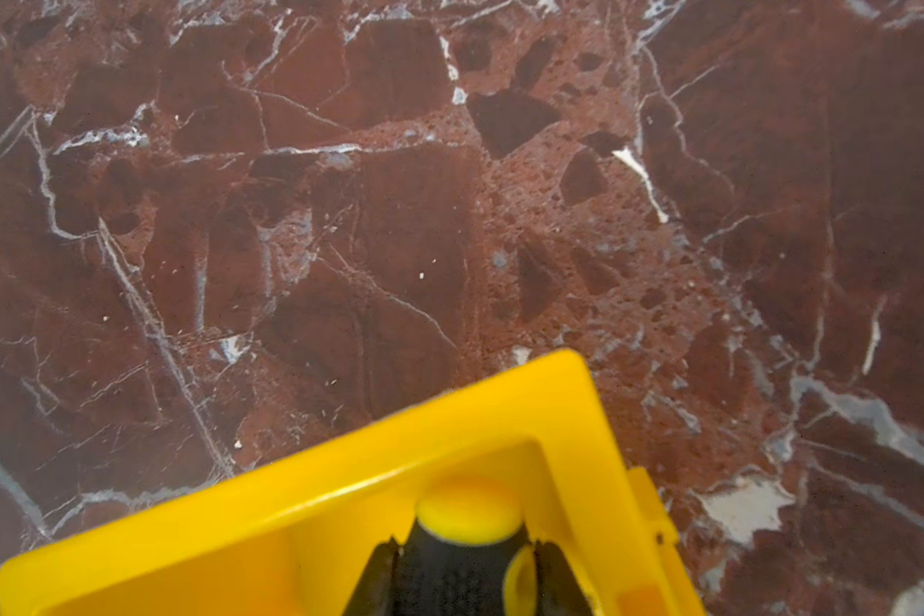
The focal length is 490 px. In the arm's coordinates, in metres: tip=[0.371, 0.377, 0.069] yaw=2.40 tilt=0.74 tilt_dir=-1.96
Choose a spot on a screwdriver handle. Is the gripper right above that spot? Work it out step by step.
Screwdriver handle: at (450, 609)
Spot straight below the gripper: (455, 565)
Error right in the picture ≈ 0.006 m
Error up in the picture ≈ 0.000 m
Picture right, in the arm's axes = (cos(yaw), sin(yaw)) = (cos(2.40), sin(2.40)) = (-0.737, 0.675)
Picture up, in the arm's axes = (-sin(yaw), cos(yaw)) = (-0.675, -0.737)
Move = error right · picture right + error up · picture up = 0.006 · (-0.737, 0.675) + 0.000 · (-0.675, -0.737) = (-0.004, 0.004) m
New position = tip + move = (0.371, 0.377) + (-0.004, 0.004) = (0.367, 0.381) m
Length of the move = √((-0.004)² + 0.004²) = 0.006 m
Lined up (within 0.02 m)? 0.006 < 0.02, so yes
